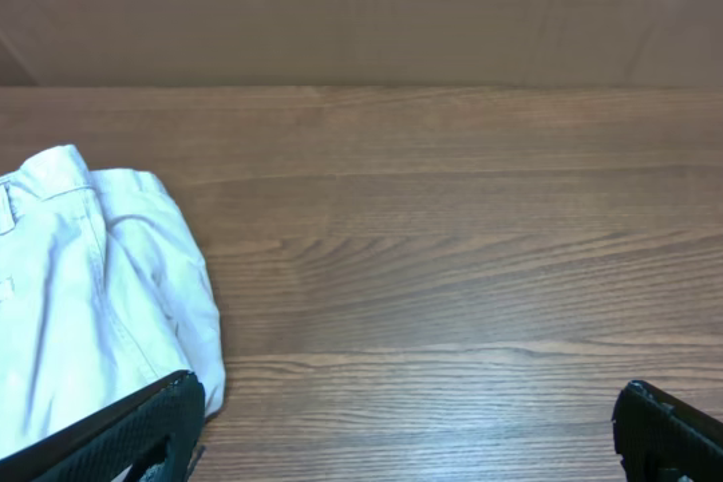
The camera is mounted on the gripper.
To line up with the garment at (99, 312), the gripper must shift left.
Along the tool axis, the garment sits beyond the tool tip by 0.185 m.
